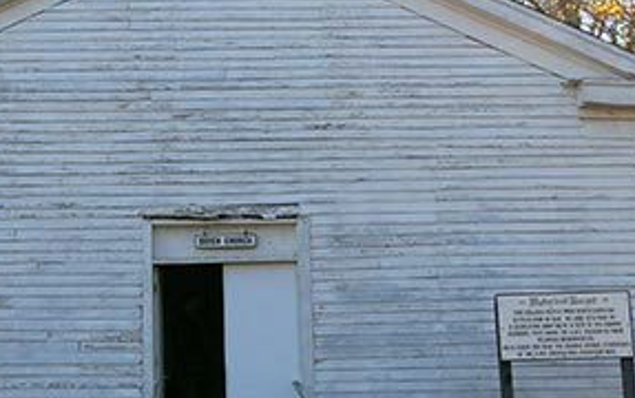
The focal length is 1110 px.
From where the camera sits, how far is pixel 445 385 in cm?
1090

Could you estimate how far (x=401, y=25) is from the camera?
11.4 m

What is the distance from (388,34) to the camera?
11.4 metres

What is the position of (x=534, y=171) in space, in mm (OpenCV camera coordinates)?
(2134, -278, 11238)

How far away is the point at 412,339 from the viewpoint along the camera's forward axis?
430 inches

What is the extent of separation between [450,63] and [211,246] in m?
3.03

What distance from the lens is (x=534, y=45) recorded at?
11354mm

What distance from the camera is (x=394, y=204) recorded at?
11.1 m

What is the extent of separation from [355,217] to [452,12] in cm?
233

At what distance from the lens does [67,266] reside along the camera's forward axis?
10747mm

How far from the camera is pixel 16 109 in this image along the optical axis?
35.8 ft

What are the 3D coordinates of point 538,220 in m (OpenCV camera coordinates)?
(2.16, 0.20, 11.18)

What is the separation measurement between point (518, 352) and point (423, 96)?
8.94 ft

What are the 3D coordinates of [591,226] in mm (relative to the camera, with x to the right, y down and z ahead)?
(2677, 266, 11207)

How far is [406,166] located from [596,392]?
9.32ft

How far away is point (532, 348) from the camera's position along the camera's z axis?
10.3 m

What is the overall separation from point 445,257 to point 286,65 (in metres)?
2.49

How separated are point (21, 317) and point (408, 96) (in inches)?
174
